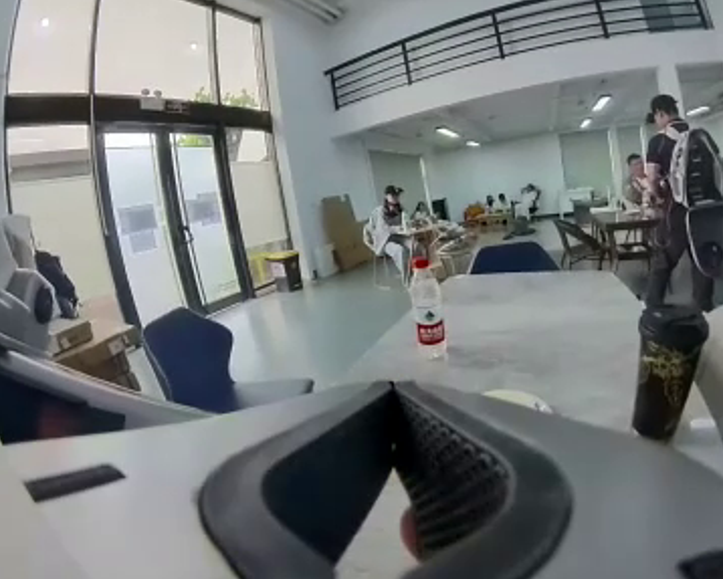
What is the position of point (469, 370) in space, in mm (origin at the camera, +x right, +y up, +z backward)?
(213, -167, -592)

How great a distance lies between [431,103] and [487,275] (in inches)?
146.53

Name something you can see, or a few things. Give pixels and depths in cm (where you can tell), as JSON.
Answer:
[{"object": "dark cup", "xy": [669, 374]}, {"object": "blue chair", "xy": [196, 356], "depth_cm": 113.7}, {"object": "white plate", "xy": [518, 400]}, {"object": "marble table", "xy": [548, 313], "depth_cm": 72.3}, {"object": "red-capped bottle", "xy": [431, 309], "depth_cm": 63.0}]

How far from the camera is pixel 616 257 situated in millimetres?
1941

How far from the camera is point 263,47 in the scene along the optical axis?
12.012 feet

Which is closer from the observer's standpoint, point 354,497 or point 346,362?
point 354,497

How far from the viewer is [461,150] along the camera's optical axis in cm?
543.6

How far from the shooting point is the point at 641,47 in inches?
78.96

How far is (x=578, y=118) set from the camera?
3812 mm

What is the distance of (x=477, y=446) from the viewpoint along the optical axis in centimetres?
7.0

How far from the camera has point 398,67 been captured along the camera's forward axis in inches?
149.30

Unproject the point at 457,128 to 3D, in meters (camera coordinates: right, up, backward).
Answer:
(1.630, 2.743, -4.574)

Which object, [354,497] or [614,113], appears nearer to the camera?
[354,497]

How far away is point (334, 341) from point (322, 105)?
3.826m

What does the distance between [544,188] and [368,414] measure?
610.5 cm

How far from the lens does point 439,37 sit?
329.5 cm

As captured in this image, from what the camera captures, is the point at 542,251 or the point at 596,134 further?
the point at 596,134

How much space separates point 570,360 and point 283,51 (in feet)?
16.817
